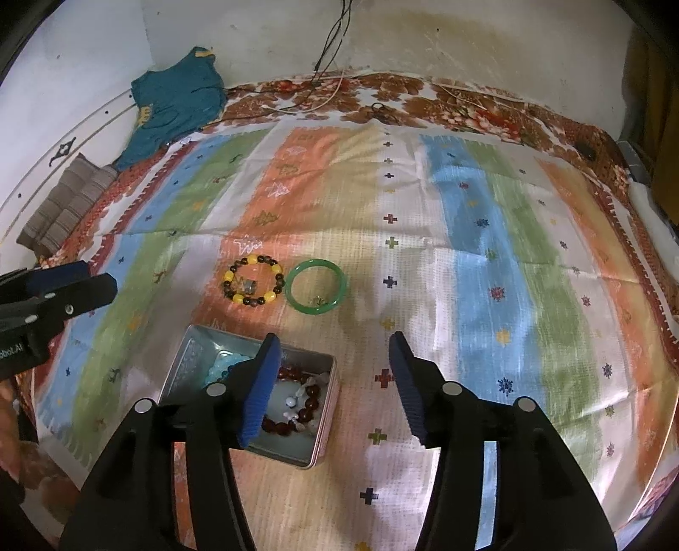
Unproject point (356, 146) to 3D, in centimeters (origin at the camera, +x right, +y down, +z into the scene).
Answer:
(3.7, -27.3, 49.2)

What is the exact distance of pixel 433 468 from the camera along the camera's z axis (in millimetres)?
175

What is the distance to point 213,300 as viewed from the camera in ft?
0.98

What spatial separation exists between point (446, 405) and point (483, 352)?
0.718 ft

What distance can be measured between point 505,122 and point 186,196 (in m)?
0.88

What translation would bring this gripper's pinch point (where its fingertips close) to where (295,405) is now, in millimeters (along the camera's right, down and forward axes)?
(-43, 86, 96)

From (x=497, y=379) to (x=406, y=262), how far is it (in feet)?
0.58

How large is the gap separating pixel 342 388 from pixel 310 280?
0.443 feet

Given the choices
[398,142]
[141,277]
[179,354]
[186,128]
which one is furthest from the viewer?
[186,128]

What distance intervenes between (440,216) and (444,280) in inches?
4.73

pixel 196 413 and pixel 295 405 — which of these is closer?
pixel 196 413

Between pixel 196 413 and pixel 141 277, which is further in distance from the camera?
pixel 141 277

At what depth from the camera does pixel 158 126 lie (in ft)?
2.01

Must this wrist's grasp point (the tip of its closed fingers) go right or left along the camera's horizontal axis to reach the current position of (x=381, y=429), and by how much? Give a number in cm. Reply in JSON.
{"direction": "right", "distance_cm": 3.6}

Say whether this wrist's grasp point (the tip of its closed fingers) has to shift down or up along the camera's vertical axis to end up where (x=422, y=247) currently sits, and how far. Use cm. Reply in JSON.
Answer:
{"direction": "up", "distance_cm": 7.5}

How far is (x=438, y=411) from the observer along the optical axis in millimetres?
70

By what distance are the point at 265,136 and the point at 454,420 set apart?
0.66 m

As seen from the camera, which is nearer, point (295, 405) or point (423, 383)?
point (423, 383)

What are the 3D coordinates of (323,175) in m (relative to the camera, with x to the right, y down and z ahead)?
(-0.028, -0.181, 0.438)

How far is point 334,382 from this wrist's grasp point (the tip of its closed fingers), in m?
0.08

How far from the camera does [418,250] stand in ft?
1.04

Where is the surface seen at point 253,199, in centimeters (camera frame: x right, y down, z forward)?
(-14.5, -13.2, 41.1)

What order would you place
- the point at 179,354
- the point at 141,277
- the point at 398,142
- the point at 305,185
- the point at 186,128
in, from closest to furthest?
the point at 179,354, the point at 141,277, the point at 305,185, the point at 398,142, the point at 186,128

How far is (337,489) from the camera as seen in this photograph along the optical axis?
0.17 m

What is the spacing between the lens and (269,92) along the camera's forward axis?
72.5cm

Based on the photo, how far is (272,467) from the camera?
0.19m

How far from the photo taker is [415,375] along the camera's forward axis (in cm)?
8.6
